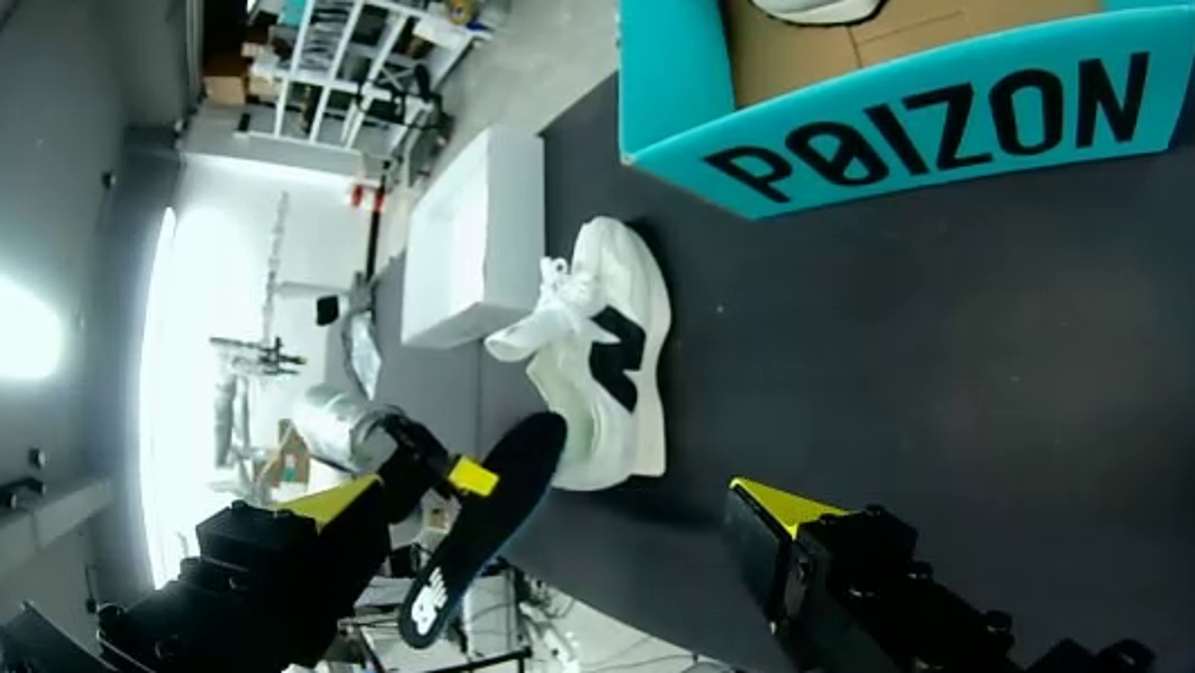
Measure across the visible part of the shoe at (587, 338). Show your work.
Physical span ≈ 25.0 cm
Edge pixels: (549, 259), (653, 473)
Span in pixels = √((653 - 549)² + (473 - 259)²) = 238 px
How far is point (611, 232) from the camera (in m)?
0.50
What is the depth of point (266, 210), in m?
4.17
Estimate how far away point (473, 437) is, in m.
0.84
